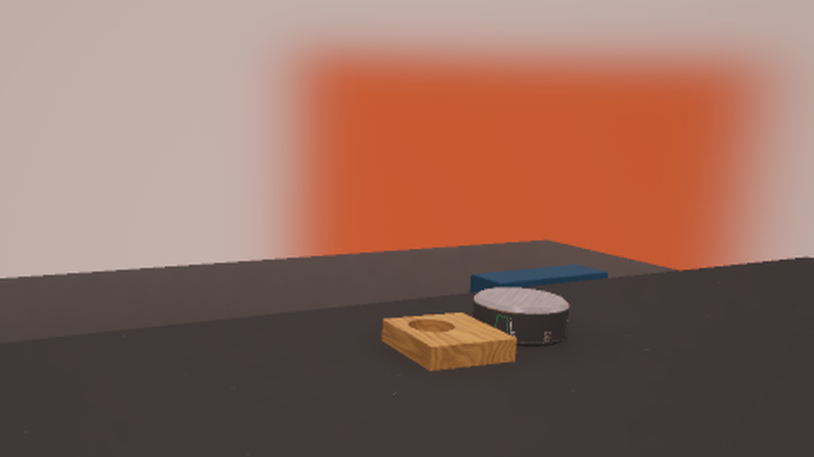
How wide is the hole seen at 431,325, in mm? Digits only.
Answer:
40
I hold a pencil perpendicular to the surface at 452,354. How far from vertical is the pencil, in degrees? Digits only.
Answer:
89
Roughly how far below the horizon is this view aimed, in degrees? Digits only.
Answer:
9
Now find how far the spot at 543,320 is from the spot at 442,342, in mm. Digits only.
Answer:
112
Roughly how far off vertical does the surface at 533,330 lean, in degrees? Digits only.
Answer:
0
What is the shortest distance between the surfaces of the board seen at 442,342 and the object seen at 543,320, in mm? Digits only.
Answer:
8
